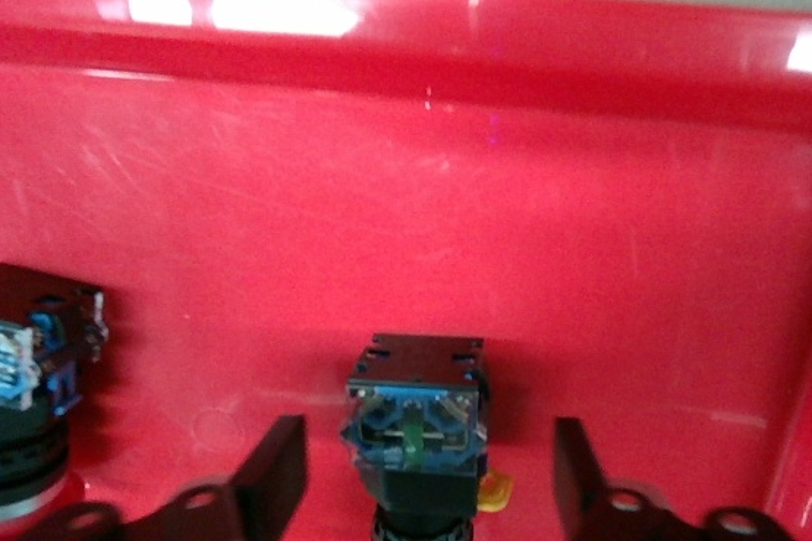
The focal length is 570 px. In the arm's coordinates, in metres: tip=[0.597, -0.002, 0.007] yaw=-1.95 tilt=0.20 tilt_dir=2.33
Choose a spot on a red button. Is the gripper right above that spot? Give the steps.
Red button: at (416, 440)
Going straight down, the gripper lands at: (429, 463)
Error right in the picture ≈ 0.000 m
Error up in the picture ≈ 0.019 m
Picture right, in the arm's axes = (cos(yaw), sin(yaw)) = (cos(-1.95), sin(-1.95)) = (-0.370, -0.929)
Picture up, in the arm's axes = (-sin(yaw), cos(yaw)) = (0.929, -0.370)
Move = error right × picture right + error up × picture up = 0.000 × (-0.370, -0.929) + 0.019 × (0.929, -0.370) = (0.018, -0.007) m
New position = tip + move = (0.597, -0.002) + (0.018, -0.007) = (0.615, -0.009) m
Distance to move = √(0.018² + (-0.007)²) = 0.019 m
Lined up (within 0.02 m)? 0.019 < 0.02, so yes
